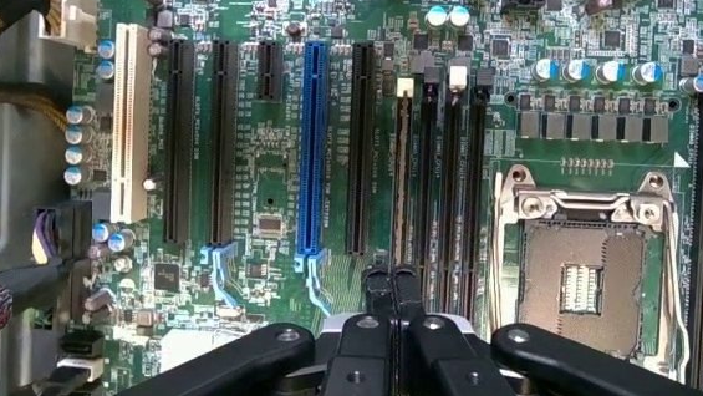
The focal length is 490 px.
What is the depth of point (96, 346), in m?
0.222
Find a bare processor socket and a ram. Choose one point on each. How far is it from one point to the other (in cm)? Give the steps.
Bare processor socket: at (582, 277), depth ≈ 20.5 cm
Ram: at (400, 166), depth ≈ 21.0 cm
Gap across the image ≈ 9.0 cm
Depth gap = 21.0 - 20.5 = 0.5 cm
Total distance = √(gap across the image² + depth gap²) = √(9.0² + 0.5²) = 9.0 cm
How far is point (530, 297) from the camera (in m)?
0.206
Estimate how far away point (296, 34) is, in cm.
21.5
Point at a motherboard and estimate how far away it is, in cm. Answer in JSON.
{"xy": [263, 201], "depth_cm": 21.9}
